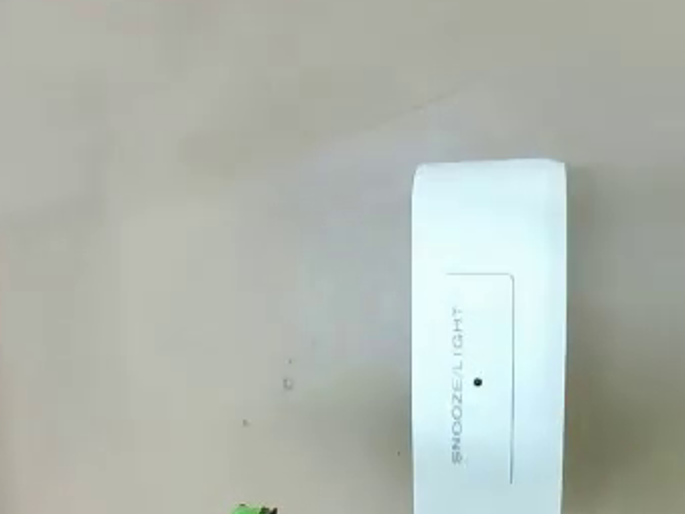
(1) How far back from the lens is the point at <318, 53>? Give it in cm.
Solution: 29.5 centimetres.
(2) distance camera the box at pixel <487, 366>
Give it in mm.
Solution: 214 millimetres.
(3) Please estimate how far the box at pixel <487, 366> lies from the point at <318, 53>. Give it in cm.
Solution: 15.3 centimetres.
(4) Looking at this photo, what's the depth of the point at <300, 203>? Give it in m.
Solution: 0.297 metres.
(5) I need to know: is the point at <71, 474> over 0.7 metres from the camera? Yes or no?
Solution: No.
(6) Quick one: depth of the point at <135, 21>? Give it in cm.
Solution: 31.4 centimetres.
